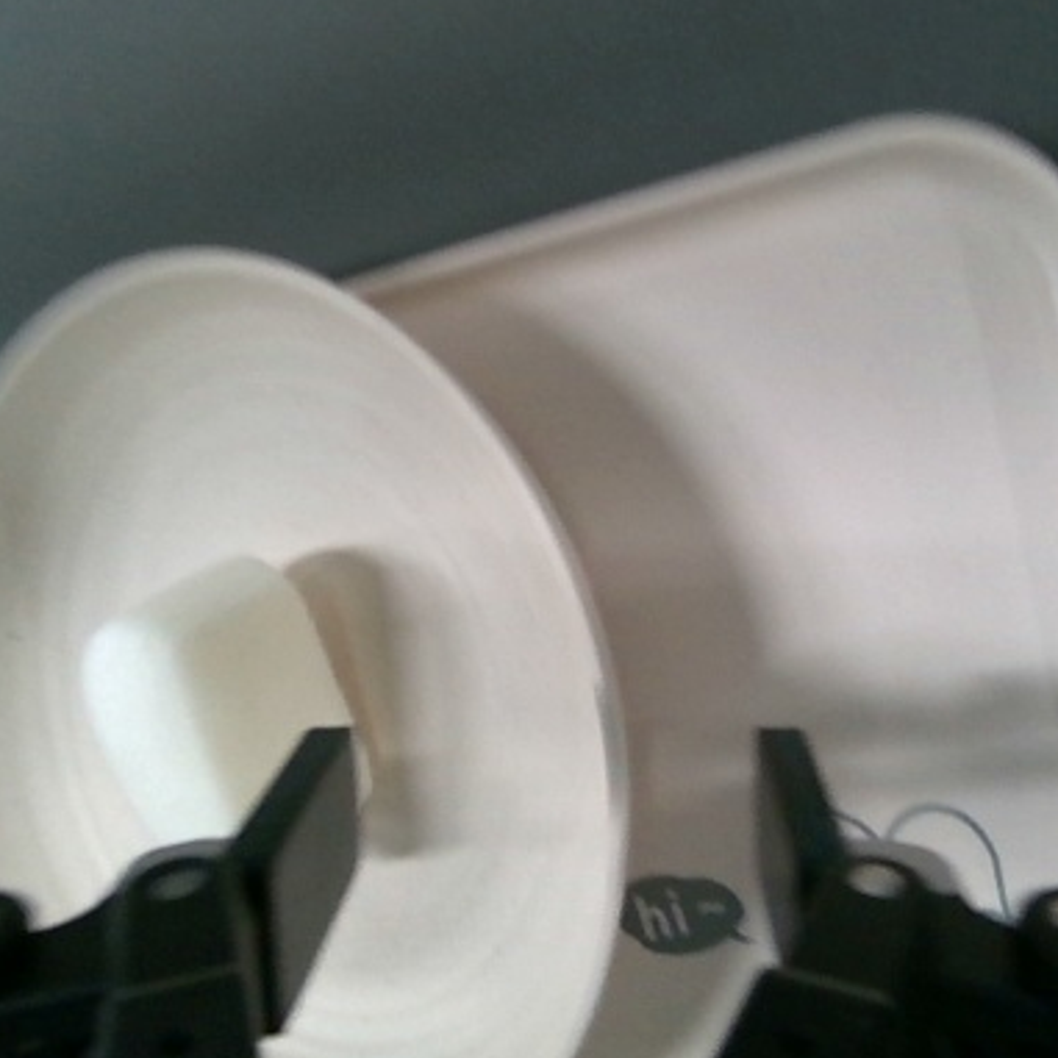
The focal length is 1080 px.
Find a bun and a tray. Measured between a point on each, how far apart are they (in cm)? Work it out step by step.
Bun: at (220, 673), depth ≈ 21.7 cm
Tray: at (903, 467), depth ≈ 20.3 cm
Difference across the image ≈ 14.0 cm
Depth difference = 21.7 - 20.3 = 1.4 cm
Total distance = √(difference across the image² + depth difference²) = √(14.0² + 1.4²) = 14.1 cm
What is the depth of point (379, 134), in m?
0.249
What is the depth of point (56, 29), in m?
0.289
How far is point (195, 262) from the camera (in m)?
0.266
